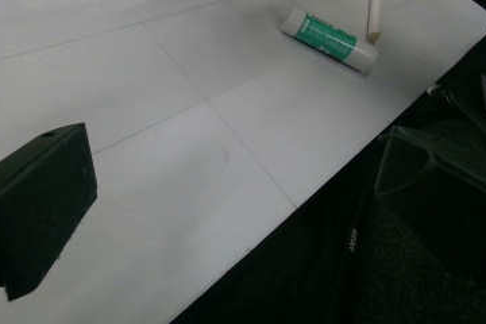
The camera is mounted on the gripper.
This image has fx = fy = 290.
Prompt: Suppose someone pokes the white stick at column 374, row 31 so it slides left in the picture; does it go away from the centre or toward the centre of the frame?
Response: Toward the centre.

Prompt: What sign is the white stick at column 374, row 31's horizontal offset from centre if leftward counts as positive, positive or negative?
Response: Negative.

